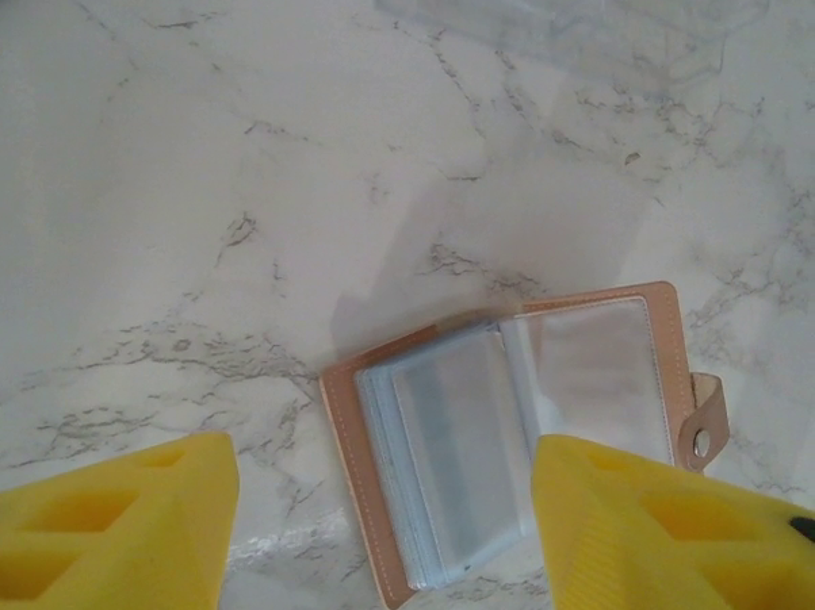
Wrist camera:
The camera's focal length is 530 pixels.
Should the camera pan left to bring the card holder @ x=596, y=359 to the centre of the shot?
No.
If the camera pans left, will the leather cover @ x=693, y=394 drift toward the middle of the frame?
No.
